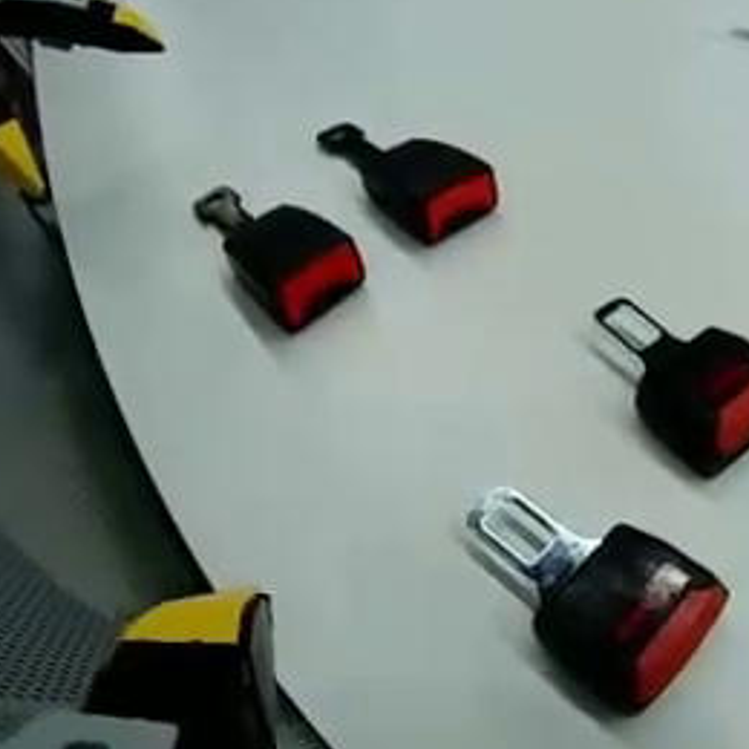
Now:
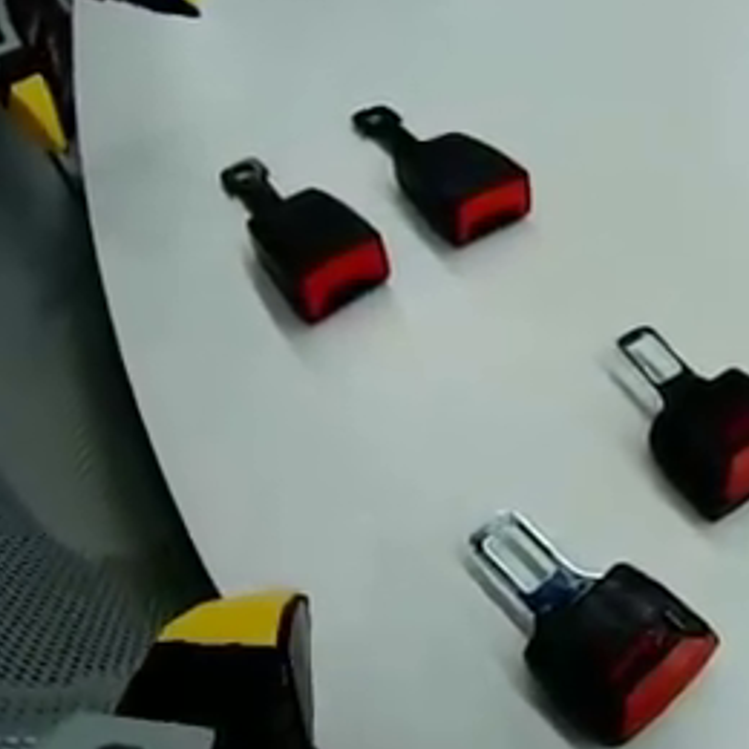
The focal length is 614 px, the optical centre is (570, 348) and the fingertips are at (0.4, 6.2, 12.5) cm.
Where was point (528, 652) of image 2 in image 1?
[535, 625]
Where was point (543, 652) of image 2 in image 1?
[550, 623]
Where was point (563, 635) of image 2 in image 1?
[568, 604]
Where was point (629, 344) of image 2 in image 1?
[606, 316]
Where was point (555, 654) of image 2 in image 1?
[563, 624]
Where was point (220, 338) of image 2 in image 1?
[204, 357]
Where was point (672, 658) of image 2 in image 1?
[681, 614]
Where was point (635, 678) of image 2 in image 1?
[645, 640]
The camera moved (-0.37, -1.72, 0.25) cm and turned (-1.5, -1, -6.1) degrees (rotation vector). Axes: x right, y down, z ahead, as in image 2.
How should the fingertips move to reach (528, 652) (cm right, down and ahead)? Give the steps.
Same point in image 1: (535, 625)
Lens distortion: too large to triangulate
Depth by eye ~ 18.1 cm
Right of the camera ~ -1.3 cm
Down from the camera ~ 9.8 cm
Offset = (right, down, depth) - fingertips = (-1.3, 9.8, 18.1) - (0.4, 6.2, 12.5) = (-1.7, 3.6, 5.6) cm
Between the fingers? no
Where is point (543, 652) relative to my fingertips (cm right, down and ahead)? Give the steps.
Same point in image 1: (550, 623)
Lens distortion: too large to triangulate
Depth by eye ~ 17.7 cm
Right of the camera ~ -0.9 cm
Down from the camera ~ 9.6 cm
Offset = (right, down, depth) - fingertips = (-0.9, 9.6, 17.7) - (0.4, 6.2, 12.5) = (-1.3, 3.4, 5.2) cm
Between the fingers? no
